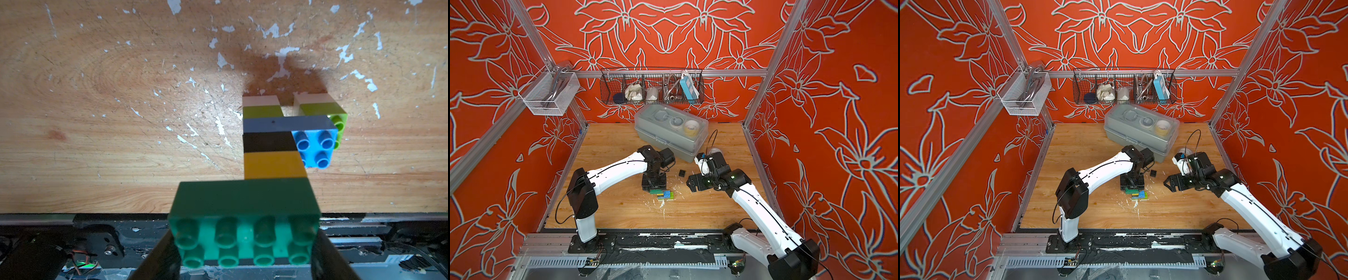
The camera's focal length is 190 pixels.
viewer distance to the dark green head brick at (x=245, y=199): 0.082 metres
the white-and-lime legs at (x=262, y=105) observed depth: 0.149 metres
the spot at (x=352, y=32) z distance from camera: 0.136 metres
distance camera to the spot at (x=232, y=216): 0.078 metres
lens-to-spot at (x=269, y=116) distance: 0.133 metres
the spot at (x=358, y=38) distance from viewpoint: 0.138 metres
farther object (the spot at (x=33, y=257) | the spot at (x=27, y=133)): the spot at (x=33, y=257)
